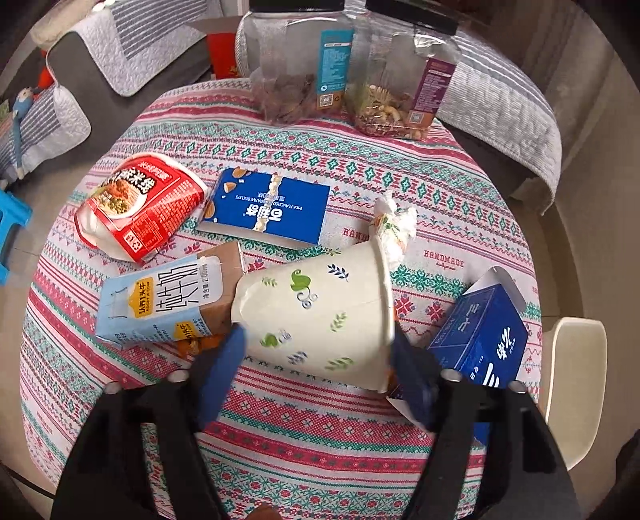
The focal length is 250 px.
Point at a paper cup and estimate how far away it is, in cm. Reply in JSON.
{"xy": [319, 317], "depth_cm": 11.3}
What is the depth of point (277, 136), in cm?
23.6
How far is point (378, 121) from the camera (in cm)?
23.4
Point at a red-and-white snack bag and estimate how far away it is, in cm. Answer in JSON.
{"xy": [132, 213], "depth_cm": 14.6}
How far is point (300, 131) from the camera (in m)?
0.24
